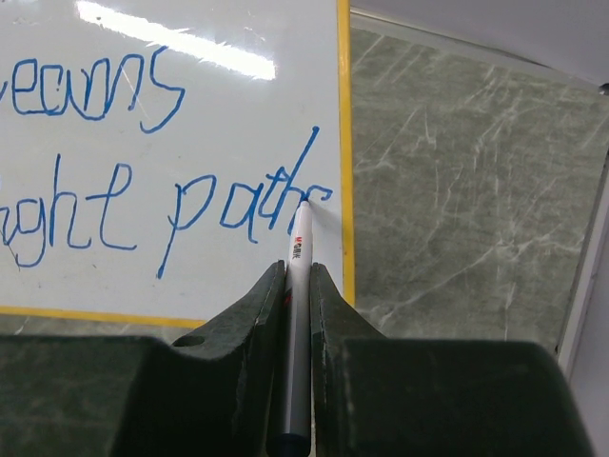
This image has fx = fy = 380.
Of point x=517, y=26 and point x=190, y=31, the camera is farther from point x=517, y=26.
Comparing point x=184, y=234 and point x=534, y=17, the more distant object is point x=534, y=17.
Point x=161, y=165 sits 209 mm from the camera.
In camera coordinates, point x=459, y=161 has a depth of 480 mm.
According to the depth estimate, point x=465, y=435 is 29 mm from the camera.
